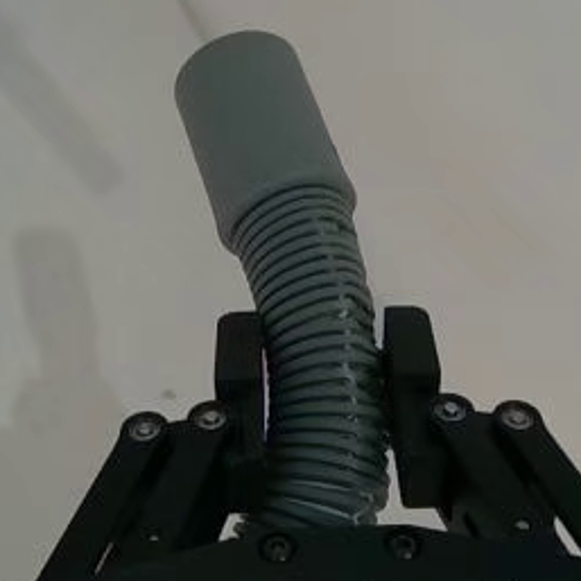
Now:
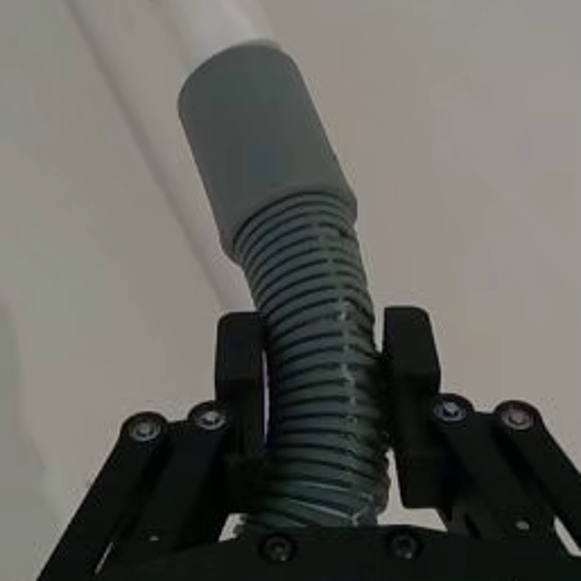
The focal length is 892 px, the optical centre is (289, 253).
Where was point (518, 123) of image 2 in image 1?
out of view
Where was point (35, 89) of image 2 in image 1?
out of view
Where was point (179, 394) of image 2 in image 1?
hidden
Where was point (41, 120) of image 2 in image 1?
[98, 0]
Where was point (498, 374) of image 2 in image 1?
out of view
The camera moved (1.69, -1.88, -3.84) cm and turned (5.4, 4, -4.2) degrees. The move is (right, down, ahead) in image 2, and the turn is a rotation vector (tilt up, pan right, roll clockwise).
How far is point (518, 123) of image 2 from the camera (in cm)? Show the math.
Match in image 1: out of view, so can't triangulate
Depth ≈ 45.1 cm
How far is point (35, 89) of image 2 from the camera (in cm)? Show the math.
Match in image 1: out of view, so can't triangulate
Depth ≈ 48.0 cm
